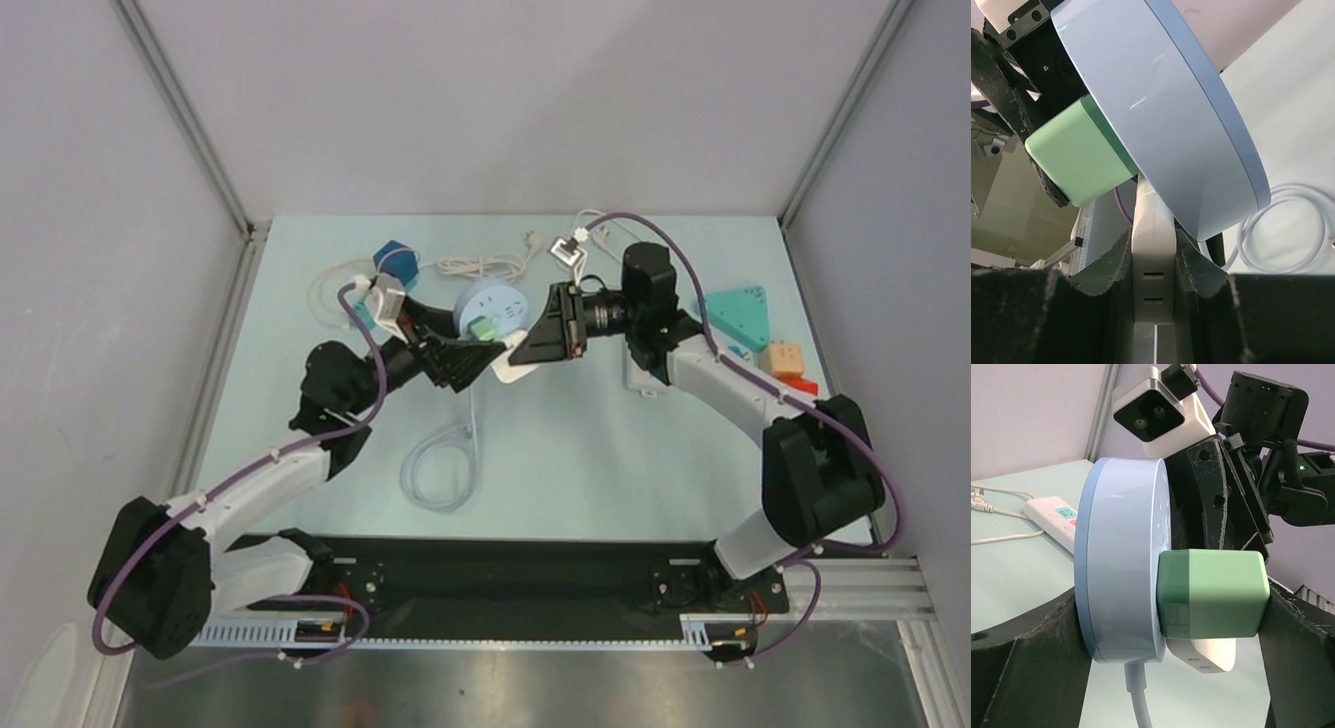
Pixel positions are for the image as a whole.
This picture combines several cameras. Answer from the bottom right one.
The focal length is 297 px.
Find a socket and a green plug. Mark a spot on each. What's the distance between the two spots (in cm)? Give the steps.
Socket: pixel (1061, 520), depth ≈ 56.5 cm
Green plug: pixel (1213, 591), depth ≈ 11.8 cm
Offset in the image plane ≈ 25.3 cm
Depth offset = 56.5 - 11.8 = 44.7 cm
Distance = sqrt(offset in the image plane^2 + depth offset^2) = sqrt(25.3^2 + 44.7^2) = 51.4 cm
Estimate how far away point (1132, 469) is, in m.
0.121
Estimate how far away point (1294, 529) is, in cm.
75.9
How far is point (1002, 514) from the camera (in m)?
0.556
